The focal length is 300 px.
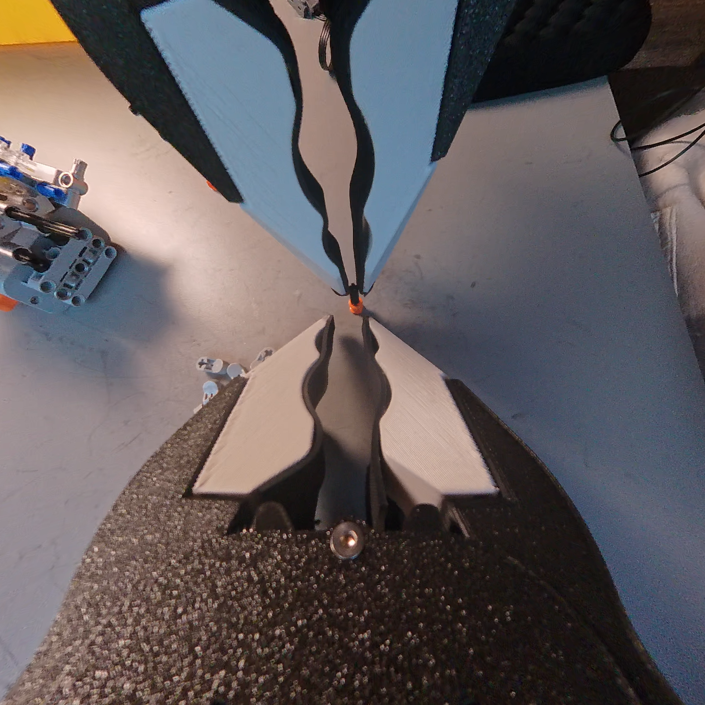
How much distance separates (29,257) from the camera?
133 mm

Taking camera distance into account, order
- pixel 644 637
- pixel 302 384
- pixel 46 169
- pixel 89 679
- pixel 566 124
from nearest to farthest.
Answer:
pixel 89 679
pixel 302 384
pixel 644 637
pixel 46 169
pixel 566 124

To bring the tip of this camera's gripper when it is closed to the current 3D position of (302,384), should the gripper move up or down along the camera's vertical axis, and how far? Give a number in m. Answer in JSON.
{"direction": "down", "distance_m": 0.024}

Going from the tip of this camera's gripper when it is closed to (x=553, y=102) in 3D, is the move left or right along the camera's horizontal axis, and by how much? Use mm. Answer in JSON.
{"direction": "right", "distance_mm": 132}

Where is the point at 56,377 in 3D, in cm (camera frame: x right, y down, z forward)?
(-16.1, 1.4, 16.1)

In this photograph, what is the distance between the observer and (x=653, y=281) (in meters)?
0.158

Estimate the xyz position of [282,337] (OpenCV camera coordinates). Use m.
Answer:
(-0.038, -0.008, 0.162)

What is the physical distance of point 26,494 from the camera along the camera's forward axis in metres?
0.145

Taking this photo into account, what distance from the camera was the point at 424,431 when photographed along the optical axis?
78 millimetres

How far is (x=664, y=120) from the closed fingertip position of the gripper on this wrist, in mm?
253

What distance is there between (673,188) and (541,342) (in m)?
0.135

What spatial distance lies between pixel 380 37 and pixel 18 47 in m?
0.366

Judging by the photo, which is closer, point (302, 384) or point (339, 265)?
point (302, 384)

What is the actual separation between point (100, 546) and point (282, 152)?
98 millimetres

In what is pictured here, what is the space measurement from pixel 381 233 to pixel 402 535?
94mm

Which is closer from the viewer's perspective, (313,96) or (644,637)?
(644,637)

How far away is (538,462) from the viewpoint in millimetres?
70

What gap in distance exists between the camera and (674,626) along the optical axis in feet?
0.390

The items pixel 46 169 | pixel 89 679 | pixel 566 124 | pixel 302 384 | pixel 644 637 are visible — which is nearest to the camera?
pixel 89 679

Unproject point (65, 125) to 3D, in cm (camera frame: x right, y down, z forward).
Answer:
(-20.5, -16.2, 21.1)

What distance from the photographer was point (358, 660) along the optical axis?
0.130 feet

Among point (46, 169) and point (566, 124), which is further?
point (566, 124)

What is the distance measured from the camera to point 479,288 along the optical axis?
163 mm

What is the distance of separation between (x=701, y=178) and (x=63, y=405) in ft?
1.270

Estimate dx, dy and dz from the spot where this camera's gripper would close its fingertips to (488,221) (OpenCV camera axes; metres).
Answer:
(0.080, -0.063, 0.021)

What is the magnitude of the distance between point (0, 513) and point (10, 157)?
168mm

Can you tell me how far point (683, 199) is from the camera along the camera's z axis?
17.3 centimetres
